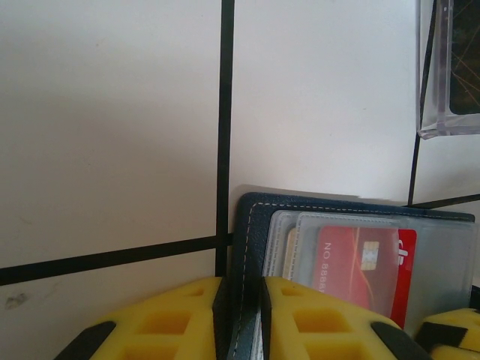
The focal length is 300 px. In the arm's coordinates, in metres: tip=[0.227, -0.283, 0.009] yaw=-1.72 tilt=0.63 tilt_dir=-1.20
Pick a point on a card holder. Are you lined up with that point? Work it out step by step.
Card holder: pixel (257, 223)
Going straight down, the gripper lands at: (243, 289)
Error right in the picture ≈ 0.004 m
Error up in the picture ≈ 0.023 m
Picture right, in the arm's axes = (cos(yaw), sin(yaw)) = (cos(-1.72), sin(-1.72)) = (-0.149, -0.989)
Picture up, in the arm's axes = (-sin(yaw), cos(yaw)) = (0.989, -0.149)
Move = error right × picture right + error up × picture up = 0.004 × (-0.149, -0.989) + 0.023 × (0.989, -0.149) = (0.022, -0.007) m
Goal = tip + move = (0.227, -0.283) + (0.022, -0.007) = (0.249, -0.290) m
Distance to move = √(0.022² + (-0.007)²) = 0.023 m
Lined up (within 0.02 m)? 0.023 ≥ 0.02, so no
